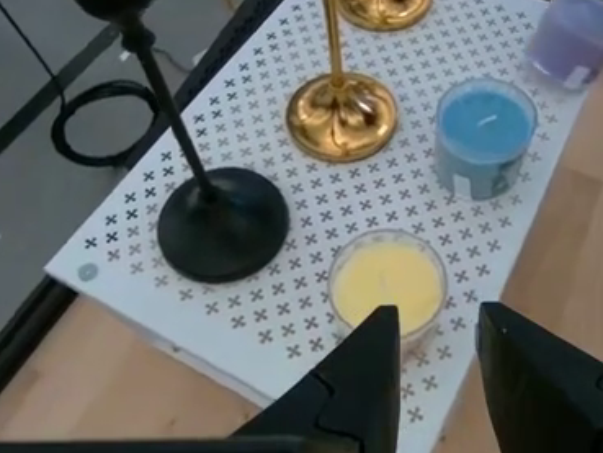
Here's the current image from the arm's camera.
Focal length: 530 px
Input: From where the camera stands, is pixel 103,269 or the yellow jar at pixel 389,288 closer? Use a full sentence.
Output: Weighing pixel 103,269 against the yellow jar at pixel 389,288 for camera distance, the nearer is the yellow jar at pixel 389,288.
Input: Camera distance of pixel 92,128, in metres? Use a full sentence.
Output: Pixel 92,128 has a depth from the camera of 1.648 metres.
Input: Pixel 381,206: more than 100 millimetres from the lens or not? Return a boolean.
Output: True
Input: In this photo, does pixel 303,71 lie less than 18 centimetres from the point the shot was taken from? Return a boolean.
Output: False
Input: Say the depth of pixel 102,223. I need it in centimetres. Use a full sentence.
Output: Pixel 102,223 lies at roughly 30.6 centimetres from the camera.
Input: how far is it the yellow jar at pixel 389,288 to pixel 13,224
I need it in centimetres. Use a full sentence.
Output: As the crow flies, the yellow jar at pixel 389,288 to pixel 13,224 is 155.6 centimetres.
